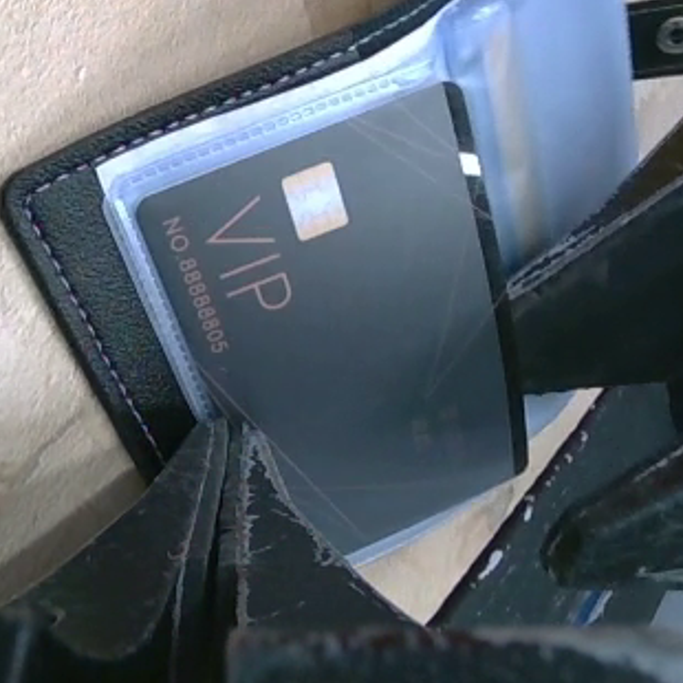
1. How wide does the hand have to open to take the dark grey VIP card?
0.054 meters
2. Let me know the depth of the dark grey VIP card.
0.139 meters
